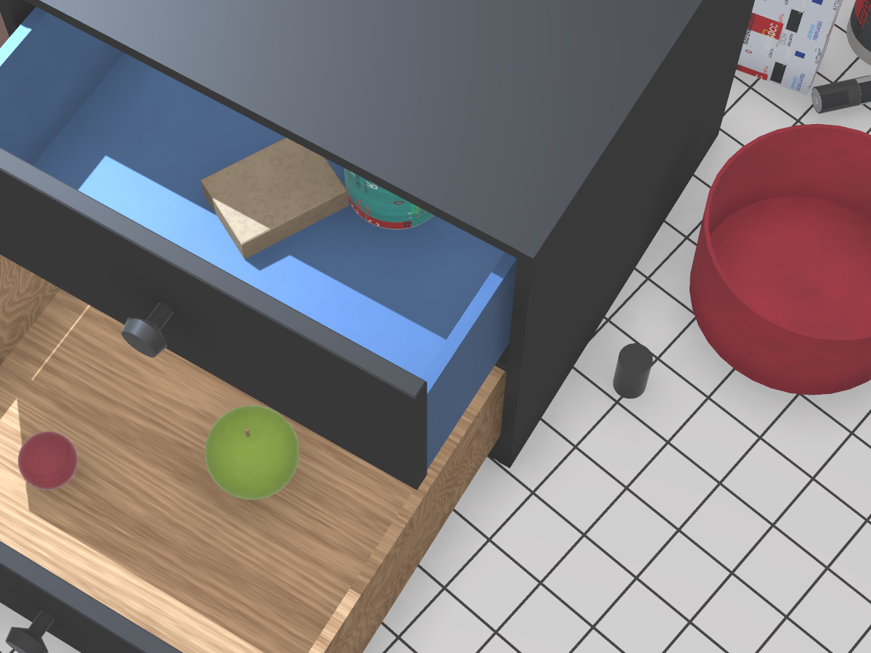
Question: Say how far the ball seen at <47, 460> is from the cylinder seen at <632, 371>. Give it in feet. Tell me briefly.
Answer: Around 1.3 feet, point to point.

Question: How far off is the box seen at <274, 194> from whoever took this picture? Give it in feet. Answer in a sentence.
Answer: The depth is 3.7 feet.

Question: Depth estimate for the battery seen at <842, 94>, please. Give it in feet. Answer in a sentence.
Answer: It's about 4.4 feet away.

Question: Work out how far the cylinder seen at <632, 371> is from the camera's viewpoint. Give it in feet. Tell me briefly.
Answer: 4.0 feet, roughly.

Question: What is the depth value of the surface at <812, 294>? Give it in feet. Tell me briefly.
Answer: Somewhere near 4.2 feet.

